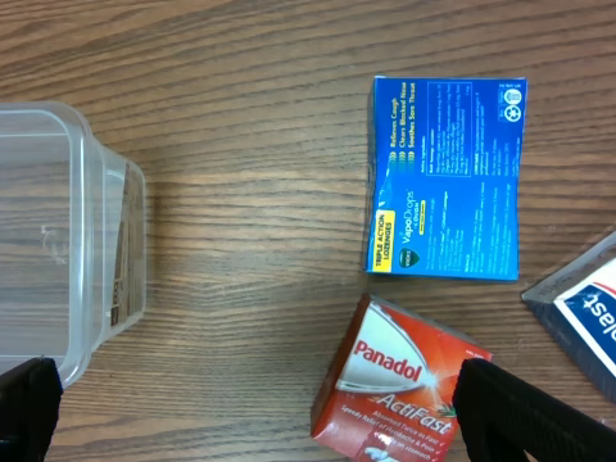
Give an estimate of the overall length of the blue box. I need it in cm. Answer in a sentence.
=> At its longest, the blue box measures roughly 11.1 centimeters.
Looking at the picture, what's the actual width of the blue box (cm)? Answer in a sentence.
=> The width across the blue box works out to 7.8 centimeters.
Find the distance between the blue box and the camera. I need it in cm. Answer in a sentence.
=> From the lens, the blue box is about 23.0 centimeters away.
